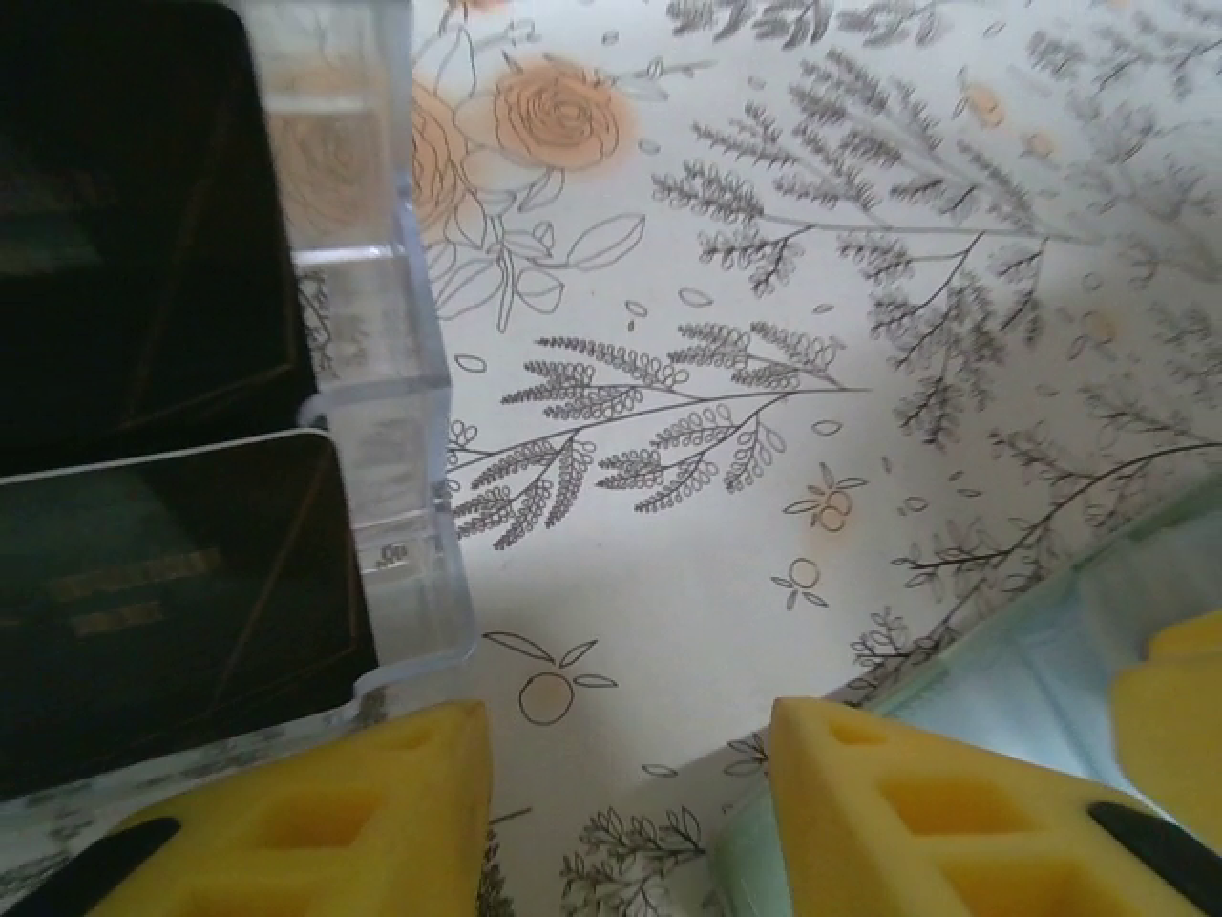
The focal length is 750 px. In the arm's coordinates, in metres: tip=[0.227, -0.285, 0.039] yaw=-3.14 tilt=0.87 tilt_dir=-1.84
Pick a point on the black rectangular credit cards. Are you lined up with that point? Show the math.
Black rectangular credit cards: pixel (172, 574)
Where the gripper would land if lowered vertically: (581, 736)
Gap right in the picture ~ -0.052 m
Gap up in the picture ~ 0.014 m
Picture right, in the arm's axes = (cos(yaw), sin(yaw)) = (cos(-3.14), sin(-3.14)) = (-1.000, -0.002)
Picture up, in the arm's axes = (-sin(yaw), cos(yaw)) = (0.002, -1.000)
Move = gap right * picture right + gap up * picture up = -0.052 * (-1.000, -0.002) + 0.014 * (0.002, -1.000) = (0.052, -0.014) m
New position = tip + move = (0.227, -0.285) + (0.052, -0.014) = (0.279, -0.299) m
Length of the move = sqrt(0.052**2 + (-0.014)**2) = 0.054 m
Lined up (within 0.02 m)? 0.054 >= 0.02, so no
